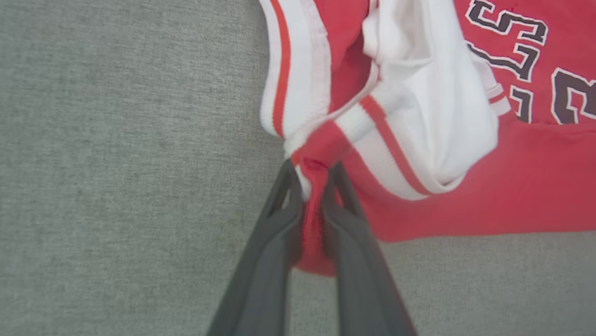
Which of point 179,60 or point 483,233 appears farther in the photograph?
point 483,233

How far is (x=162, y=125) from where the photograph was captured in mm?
158

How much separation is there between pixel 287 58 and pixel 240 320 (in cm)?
10.7

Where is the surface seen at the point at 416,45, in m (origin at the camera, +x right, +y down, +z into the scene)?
(0.042, -0.044, 0.108)

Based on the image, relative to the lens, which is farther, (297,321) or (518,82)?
(518,82)

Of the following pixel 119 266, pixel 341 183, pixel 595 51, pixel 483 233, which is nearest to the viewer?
pixel 341 183

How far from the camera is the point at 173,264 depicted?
0.15 meters

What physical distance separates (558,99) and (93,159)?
0.28 meters

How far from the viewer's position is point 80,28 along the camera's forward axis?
156mm

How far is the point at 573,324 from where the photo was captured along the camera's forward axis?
20.4 cm

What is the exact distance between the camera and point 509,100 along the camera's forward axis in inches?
7.56

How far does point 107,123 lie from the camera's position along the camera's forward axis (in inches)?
6.04

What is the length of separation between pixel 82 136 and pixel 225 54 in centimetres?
7.6

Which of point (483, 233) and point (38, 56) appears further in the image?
point (483, 233)

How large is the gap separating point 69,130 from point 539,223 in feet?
0.88

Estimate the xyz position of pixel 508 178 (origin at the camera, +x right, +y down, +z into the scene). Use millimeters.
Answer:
(126, 7, 181)

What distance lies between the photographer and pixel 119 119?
15.4 centimetres

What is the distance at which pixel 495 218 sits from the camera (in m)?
0.18

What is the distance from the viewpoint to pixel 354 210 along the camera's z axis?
8.3cm

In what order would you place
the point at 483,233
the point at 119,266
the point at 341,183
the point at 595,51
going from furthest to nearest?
1. the point at 595,51
2. the point at 483,233
3. the point at 119,266
4. the point at 341,183

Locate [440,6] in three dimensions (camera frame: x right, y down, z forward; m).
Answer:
(0.052, -0.059, 0.109)

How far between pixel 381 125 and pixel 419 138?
0.044 feet
